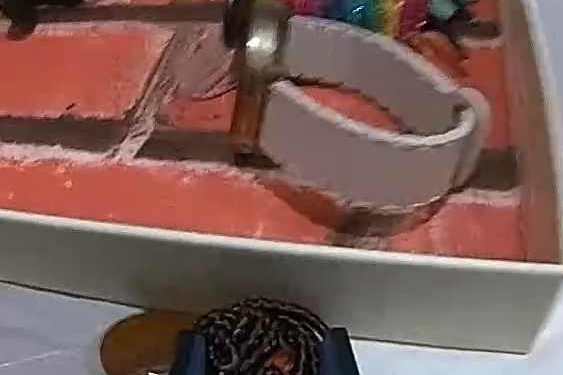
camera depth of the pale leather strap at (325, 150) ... 14.9 centimetres
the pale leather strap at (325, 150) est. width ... 5.5 centimetres
